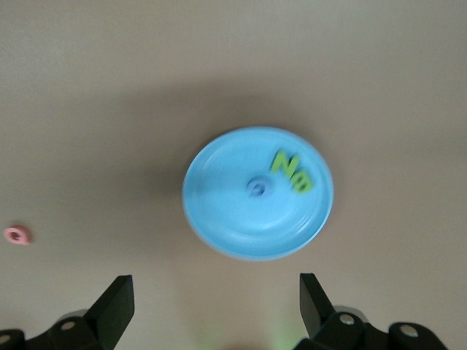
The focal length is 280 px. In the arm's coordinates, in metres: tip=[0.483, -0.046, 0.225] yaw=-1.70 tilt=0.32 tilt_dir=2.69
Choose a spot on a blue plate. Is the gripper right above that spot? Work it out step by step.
Blue plate: at (258, 191)
Spot straight below the gripper: (242, 152)
Gap right in the picture ≈ 0.022 m
Gap up in the picture ≈ -0.057 m
Picture right, in the arm's axes = (cos(yaw), sin(yaw)) = (cos(-1.70), sin(-1.70)) = (-0.129, -0.992)
Picture up, in the arm's axes = (-sin(yaw), cos(yaw)) = (0.992, -0.129)
Move = gap right × picture right + gap up × picture up = 0.022 × (-0.129, -0.992) + (-0.057) × (0.992, -0.129) = (-0.059, -0.014) m
Target = tip + move = (0.483, -0.046) + (-0.059, -0.014) = (0.424, -0.060) m
Distance to move = √((-0.059)² + (-0.014)²) = 0.061 m
Lined up (within 0.02 m)? 0.061 ≥ 0.02, so no
